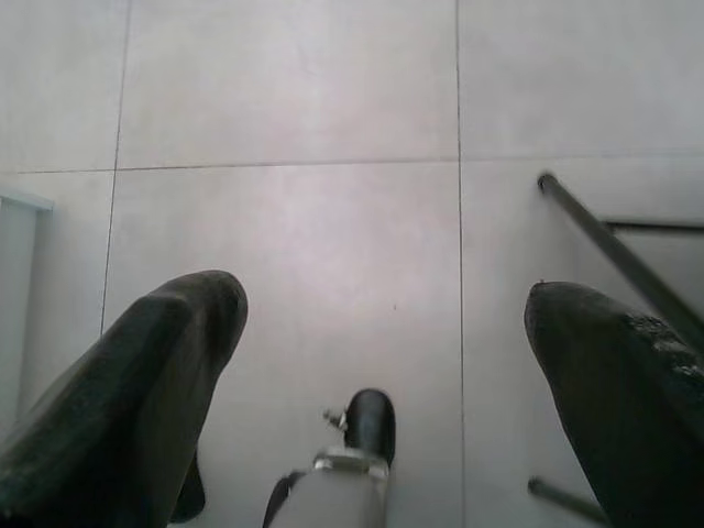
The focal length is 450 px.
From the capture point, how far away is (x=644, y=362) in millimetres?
64

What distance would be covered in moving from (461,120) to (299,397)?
1.582 feet

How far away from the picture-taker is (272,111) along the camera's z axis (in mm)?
710

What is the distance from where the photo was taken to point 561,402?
0.289 feet

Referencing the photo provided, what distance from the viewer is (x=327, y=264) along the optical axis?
2.219ft

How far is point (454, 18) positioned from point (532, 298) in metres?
0.719

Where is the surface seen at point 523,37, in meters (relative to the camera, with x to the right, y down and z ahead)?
(0.261, -0.337, 0.680)

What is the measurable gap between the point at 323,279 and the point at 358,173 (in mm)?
172

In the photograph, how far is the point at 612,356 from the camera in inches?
2.80

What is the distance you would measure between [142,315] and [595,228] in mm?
479

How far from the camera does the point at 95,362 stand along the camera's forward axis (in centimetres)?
6.1

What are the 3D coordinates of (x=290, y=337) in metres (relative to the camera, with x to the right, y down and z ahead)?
(-0.092, 0.118, 0.670)

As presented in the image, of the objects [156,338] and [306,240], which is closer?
[156,338]

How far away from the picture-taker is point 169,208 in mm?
715

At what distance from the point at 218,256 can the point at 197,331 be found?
64.7cm

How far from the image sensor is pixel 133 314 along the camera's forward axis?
7.1cm

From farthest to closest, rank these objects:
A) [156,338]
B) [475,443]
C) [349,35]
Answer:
[349,35]
[475,443]
[156,338]

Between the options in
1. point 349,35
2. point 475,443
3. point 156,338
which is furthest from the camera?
point 349,35

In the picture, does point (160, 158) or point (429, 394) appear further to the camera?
point (160, 158)

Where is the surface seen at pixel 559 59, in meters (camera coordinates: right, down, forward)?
(0.312, -0.299, 0.670)

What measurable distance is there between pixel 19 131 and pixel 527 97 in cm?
84.3

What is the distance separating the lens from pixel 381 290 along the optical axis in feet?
2.177
